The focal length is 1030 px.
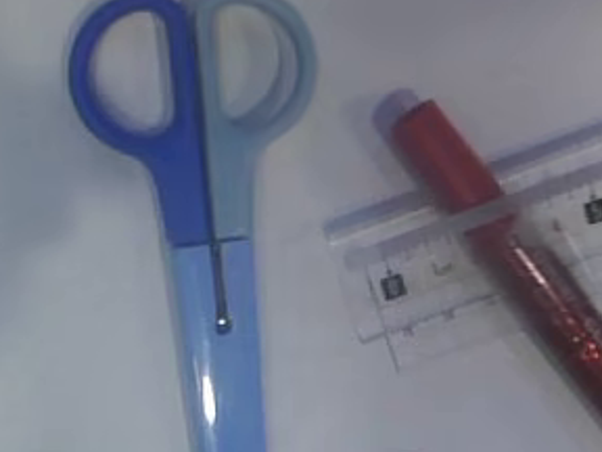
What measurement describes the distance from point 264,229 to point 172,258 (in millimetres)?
23

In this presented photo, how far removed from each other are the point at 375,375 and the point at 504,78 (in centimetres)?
7.5

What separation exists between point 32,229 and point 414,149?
8.6 centimetres

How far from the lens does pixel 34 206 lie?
0.217 m

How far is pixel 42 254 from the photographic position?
0.717 ft

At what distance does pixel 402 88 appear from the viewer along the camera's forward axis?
238 millimetres

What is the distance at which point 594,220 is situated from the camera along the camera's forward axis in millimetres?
239

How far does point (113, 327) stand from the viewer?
0.734 feet

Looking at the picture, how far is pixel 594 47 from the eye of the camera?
25.0 centimetres

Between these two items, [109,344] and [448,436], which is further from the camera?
[448,436]

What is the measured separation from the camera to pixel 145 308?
0.225 m

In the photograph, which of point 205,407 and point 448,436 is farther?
point 448,436

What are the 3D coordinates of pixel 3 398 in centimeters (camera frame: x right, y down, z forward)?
(-6.5, 3.8, 21.8)

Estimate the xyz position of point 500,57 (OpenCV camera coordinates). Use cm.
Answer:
(4.5, -3.8, 24.3)

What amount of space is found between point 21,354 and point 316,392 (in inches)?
2.67

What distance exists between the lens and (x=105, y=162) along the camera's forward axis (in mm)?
221
